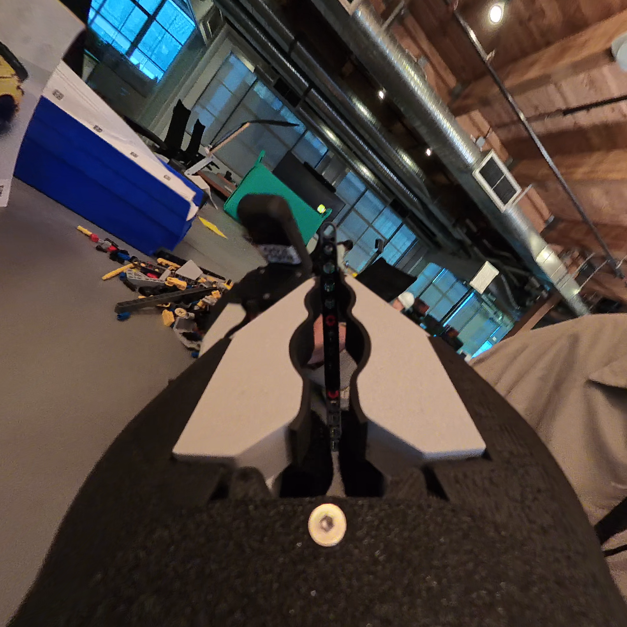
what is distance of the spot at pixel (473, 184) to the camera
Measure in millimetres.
3754 mm

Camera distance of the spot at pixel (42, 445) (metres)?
0.18 m

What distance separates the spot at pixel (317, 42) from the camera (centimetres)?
437 cm

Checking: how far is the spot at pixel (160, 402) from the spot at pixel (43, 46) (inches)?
14 in

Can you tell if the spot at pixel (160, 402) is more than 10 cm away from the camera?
No

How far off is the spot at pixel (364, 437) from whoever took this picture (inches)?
3 in

